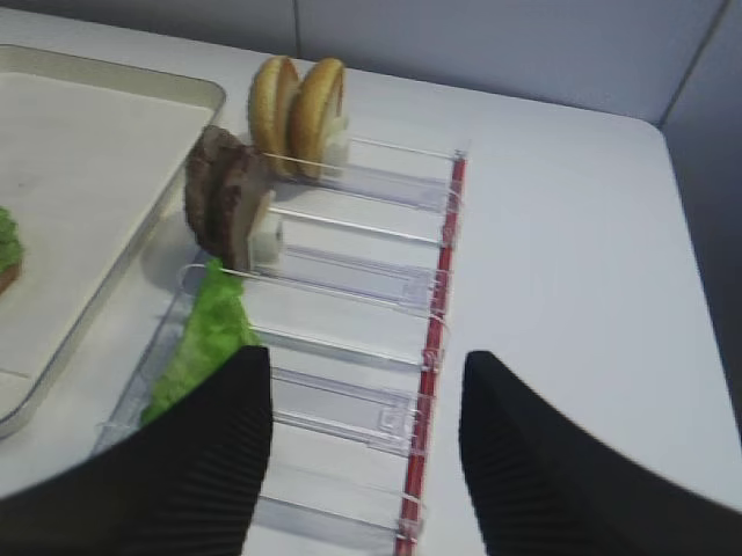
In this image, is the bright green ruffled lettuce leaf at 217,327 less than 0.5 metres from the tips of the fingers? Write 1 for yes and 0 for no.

1

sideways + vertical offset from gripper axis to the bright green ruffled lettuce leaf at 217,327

0.080 metres left, 0.073 metres down

